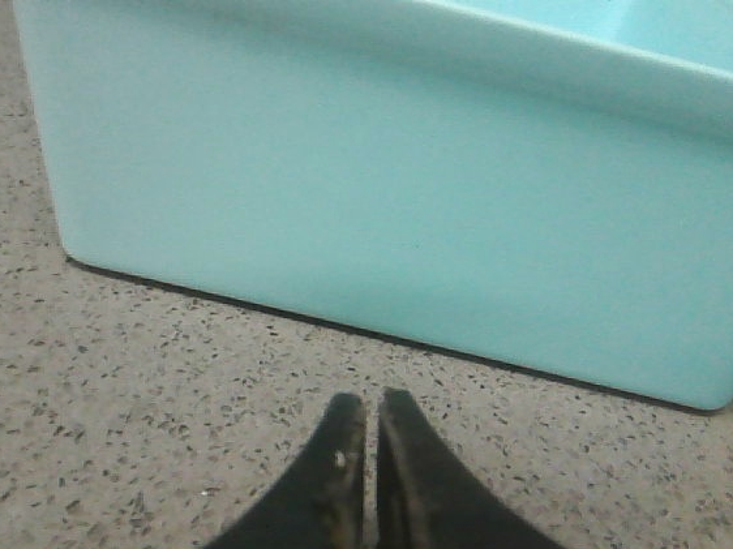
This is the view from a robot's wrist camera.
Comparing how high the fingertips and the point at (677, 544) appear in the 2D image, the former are higher.
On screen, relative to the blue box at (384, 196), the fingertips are lower.
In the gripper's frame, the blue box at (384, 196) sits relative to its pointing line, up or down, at 0.034 m up.
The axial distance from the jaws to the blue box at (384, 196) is 0.073 m.
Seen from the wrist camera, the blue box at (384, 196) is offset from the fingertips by 0.005 m right.
